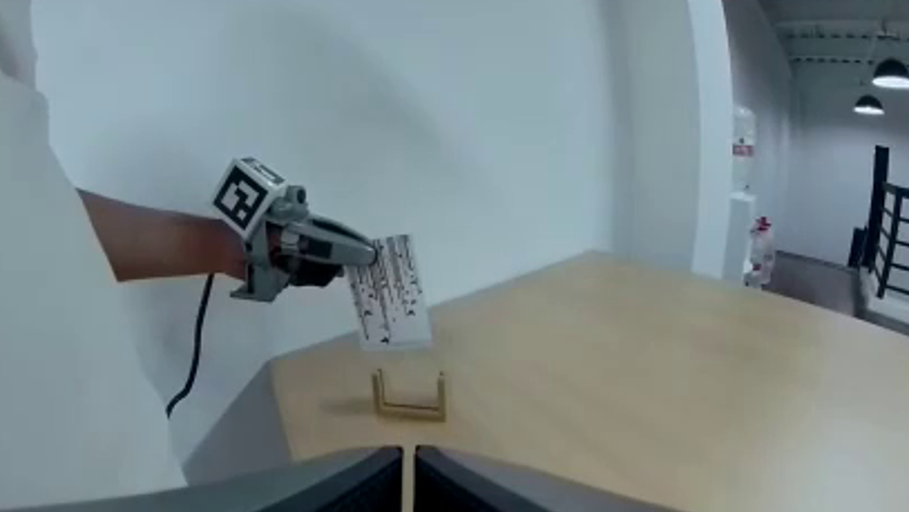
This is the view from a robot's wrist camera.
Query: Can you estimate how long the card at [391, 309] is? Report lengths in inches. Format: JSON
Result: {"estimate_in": 5.2}
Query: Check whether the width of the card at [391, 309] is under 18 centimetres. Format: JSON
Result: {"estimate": true}
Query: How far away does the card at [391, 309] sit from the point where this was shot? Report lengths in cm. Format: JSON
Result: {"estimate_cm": 39.9}
